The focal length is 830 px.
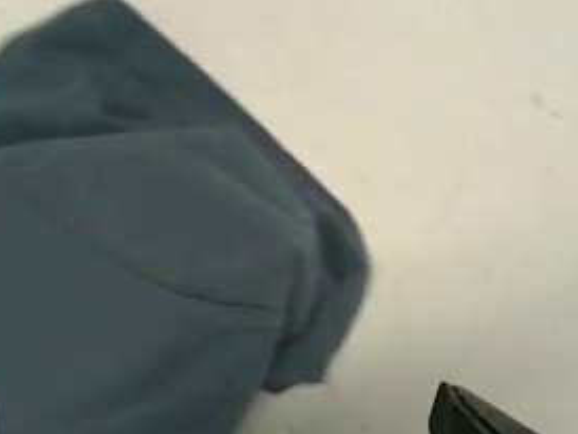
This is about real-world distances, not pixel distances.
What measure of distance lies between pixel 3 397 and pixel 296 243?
12.9 centimetres

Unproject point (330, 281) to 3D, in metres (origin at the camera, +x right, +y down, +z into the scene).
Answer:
(0.016, 0.026, 0.328)

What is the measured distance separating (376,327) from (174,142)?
10.9cm

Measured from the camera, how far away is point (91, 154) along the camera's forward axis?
0.328 m

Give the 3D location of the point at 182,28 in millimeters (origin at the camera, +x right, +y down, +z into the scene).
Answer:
(-43, -75, 341)

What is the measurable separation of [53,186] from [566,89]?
212 mm

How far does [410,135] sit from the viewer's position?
34.3 centimetres

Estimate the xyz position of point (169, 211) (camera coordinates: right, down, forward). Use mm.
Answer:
(-47, -2, 327)

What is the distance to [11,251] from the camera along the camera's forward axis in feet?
1.049

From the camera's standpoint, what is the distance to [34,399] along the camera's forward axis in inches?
12.22

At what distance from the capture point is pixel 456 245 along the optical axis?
33.8 cm

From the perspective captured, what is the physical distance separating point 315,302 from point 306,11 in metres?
0.118

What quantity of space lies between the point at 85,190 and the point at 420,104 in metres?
0.139

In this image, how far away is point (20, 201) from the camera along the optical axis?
32.3cm

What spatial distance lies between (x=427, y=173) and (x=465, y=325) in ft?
0.207

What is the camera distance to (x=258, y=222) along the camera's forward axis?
0.325 m

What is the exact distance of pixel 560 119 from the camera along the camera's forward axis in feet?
1.151

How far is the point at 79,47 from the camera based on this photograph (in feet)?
1.094
